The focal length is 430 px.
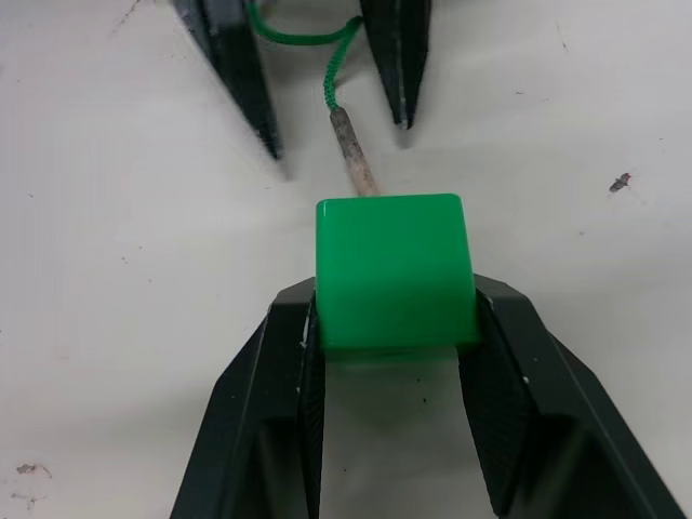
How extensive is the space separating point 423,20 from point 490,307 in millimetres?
71

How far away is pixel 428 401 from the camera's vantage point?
0.091 metres

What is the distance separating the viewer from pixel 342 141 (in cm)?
11.2

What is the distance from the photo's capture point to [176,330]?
3.95 inches

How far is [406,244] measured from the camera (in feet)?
0.251

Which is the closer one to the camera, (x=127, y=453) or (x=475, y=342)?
(x=475, y=342)

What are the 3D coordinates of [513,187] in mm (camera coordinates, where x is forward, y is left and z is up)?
(110, -43, 18)

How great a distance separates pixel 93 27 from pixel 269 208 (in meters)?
0.086

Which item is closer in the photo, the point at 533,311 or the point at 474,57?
the point at 533,311

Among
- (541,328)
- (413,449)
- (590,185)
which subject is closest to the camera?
(541,328)

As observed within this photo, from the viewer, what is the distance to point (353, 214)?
0.259 ft

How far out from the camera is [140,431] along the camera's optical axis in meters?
0.094

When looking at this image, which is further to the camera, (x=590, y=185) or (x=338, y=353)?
(x=590, y=185)

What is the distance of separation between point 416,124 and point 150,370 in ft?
0.299

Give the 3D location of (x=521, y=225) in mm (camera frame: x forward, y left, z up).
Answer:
(106, -44, 7)

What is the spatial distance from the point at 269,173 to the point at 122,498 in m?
0.082

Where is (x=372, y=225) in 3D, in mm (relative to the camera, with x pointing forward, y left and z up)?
(78, -5, 5)

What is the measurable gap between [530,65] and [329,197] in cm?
7.1

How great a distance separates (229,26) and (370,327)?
0.072 m

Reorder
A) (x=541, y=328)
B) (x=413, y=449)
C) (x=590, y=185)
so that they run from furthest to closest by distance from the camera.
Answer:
(x=590, y=185) > (x=413, y=449) > (x=541, y=328)

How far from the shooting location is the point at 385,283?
7.5 cm

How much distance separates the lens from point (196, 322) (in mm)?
101

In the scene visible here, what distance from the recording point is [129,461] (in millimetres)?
92
